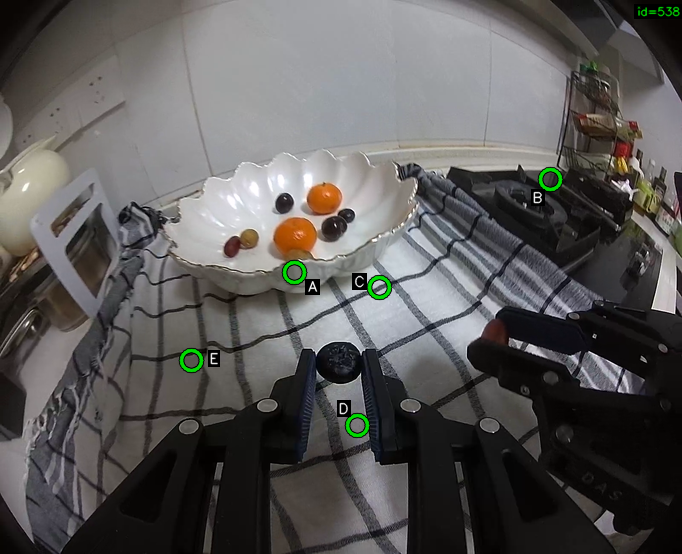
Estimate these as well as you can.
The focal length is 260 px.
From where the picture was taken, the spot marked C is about 9.9 inches away.
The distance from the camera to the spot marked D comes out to 6.3 inches.
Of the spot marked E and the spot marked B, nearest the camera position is the spot marked E.
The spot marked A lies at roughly 7.2 inches from the camera.
